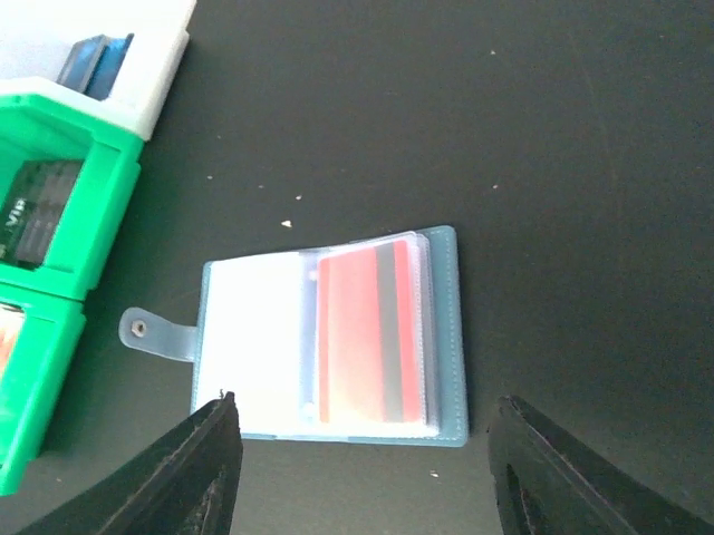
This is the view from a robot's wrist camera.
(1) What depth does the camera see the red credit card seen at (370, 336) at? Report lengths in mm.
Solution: 214 millimeters
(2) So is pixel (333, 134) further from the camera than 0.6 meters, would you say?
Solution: no
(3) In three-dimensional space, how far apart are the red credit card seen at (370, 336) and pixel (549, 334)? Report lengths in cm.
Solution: 8.1 centimeters
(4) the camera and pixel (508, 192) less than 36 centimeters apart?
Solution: yes
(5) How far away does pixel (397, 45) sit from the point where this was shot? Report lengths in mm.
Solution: 273 millimeters
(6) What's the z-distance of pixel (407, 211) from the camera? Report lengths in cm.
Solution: 23.8 centimeters
